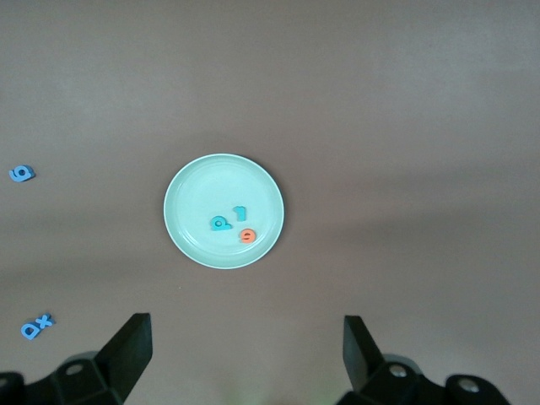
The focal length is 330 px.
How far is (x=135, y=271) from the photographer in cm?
59.2

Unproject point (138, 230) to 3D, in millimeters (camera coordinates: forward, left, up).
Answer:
(573, 234, -47)

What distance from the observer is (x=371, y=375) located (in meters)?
0.11

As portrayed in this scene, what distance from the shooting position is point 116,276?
59.3 cm

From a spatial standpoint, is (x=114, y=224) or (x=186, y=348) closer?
(x=114, y=224)

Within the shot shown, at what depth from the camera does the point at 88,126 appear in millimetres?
528

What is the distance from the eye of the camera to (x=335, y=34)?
1.642 ft

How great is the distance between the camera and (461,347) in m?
0.64

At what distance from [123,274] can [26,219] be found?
19.0 cm

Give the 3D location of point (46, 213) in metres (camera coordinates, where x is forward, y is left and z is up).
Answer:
(0.562, 0.391, -0.016)

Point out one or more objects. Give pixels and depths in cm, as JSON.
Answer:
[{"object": "green plate", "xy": [196, 203], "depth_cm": 55.7}]

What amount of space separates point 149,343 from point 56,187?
51.6 centimetres

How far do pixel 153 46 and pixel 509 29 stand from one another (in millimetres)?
553

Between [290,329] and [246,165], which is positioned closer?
[246,165]

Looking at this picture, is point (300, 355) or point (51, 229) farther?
point (300, 355)

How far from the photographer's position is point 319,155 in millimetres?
545

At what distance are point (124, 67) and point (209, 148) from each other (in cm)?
18.0

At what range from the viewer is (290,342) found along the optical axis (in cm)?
63.1
